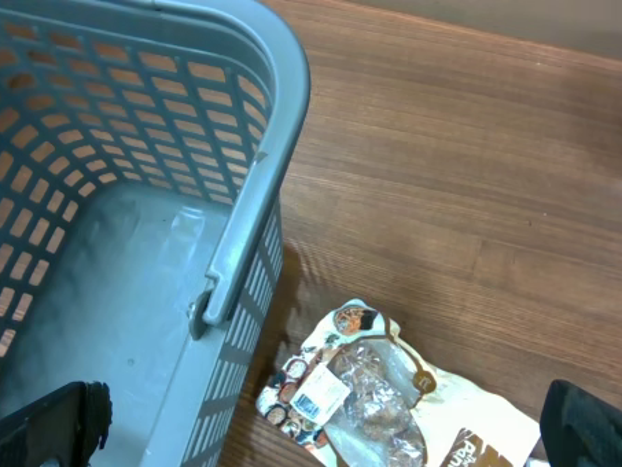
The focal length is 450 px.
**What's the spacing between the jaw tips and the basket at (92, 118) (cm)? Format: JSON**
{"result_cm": 38.5}

